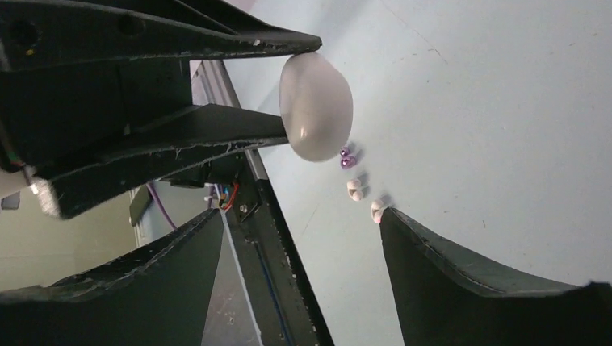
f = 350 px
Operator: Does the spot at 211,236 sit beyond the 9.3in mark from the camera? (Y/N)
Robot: N.
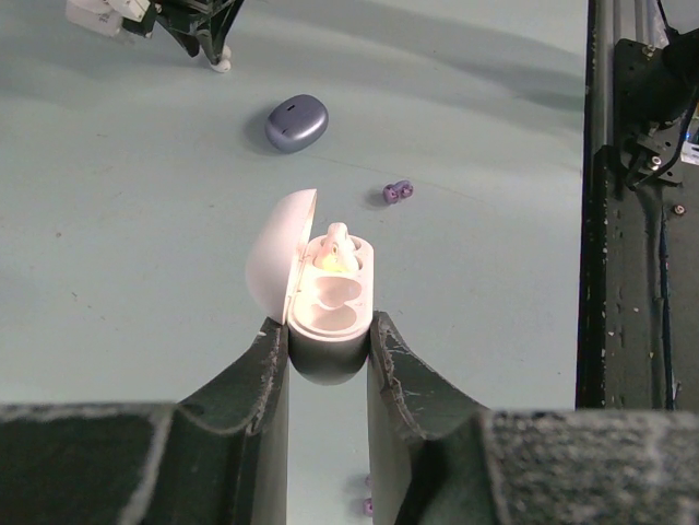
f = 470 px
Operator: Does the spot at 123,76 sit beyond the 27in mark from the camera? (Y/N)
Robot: N.
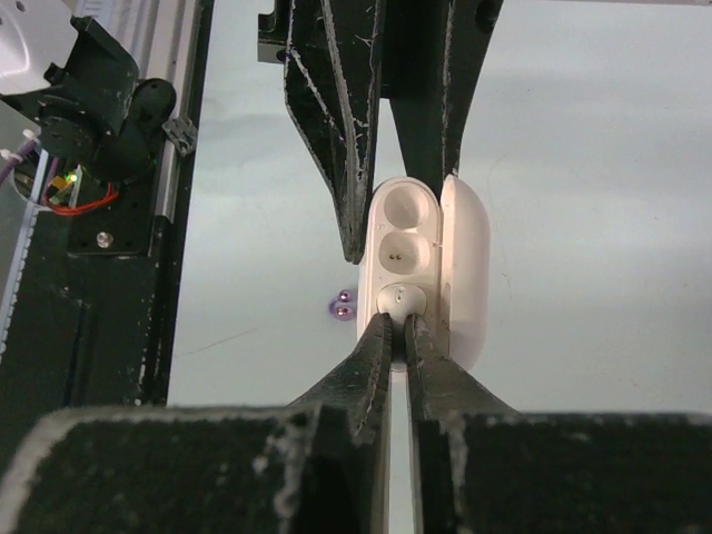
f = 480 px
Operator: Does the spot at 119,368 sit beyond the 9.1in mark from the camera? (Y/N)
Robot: Y.
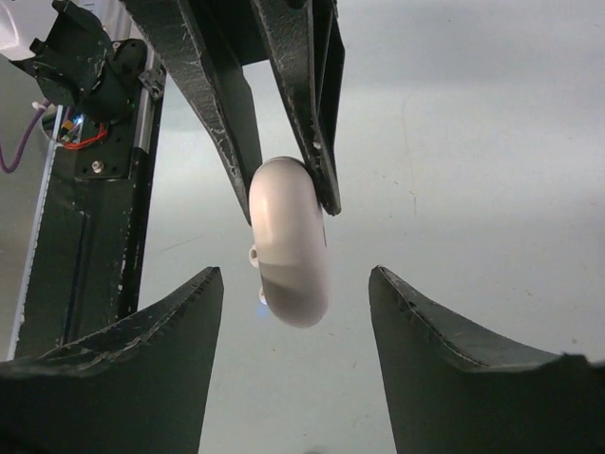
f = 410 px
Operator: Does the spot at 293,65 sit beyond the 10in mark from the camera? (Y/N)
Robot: N.
